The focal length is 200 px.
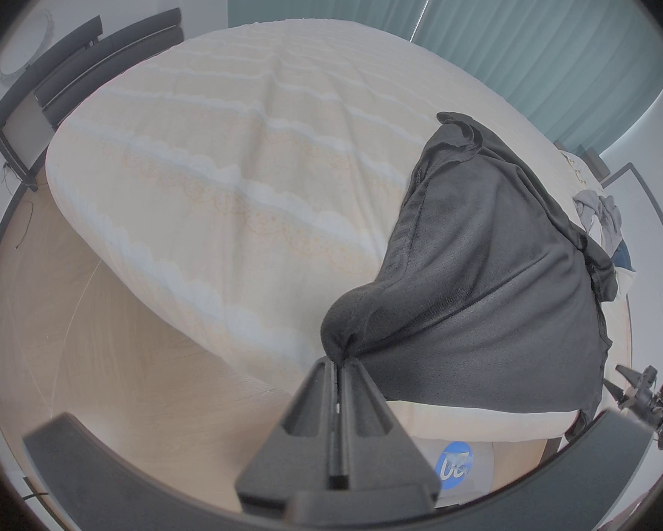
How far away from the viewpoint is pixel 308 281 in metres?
0.110

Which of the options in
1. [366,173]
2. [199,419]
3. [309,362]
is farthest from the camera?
[199,419]

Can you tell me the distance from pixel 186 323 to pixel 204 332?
0.015 meters

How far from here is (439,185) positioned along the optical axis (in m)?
0.155

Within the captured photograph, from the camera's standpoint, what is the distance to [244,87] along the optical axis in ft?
0.513

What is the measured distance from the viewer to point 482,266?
0.140 meters

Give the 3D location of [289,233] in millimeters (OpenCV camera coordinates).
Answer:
(-25, -19, 116)

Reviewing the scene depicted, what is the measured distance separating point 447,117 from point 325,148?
209 mm

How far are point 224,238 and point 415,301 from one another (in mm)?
121

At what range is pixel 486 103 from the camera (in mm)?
376

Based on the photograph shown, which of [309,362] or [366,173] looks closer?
[309,362]

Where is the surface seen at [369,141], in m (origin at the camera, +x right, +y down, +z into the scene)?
(0.035, -0.115, 0.160)

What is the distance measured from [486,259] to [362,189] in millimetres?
123

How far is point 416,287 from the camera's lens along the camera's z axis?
11.5cm

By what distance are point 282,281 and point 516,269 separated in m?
0.212

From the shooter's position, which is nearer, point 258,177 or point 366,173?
point 258,177

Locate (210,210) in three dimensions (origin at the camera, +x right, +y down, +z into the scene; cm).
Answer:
(-7.7, -3.4, 11.0)

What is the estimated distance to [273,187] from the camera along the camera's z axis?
0.405ft

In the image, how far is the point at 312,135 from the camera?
0.484 feet

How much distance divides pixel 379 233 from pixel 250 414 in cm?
54.2

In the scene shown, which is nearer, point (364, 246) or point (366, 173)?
point (364, 246)

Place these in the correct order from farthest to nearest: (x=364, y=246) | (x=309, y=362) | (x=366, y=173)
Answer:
(x=366, y=173)
(x=364, y=246)
(x=309, y=362)

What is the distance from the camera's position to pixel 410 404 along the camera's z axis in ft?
0.381
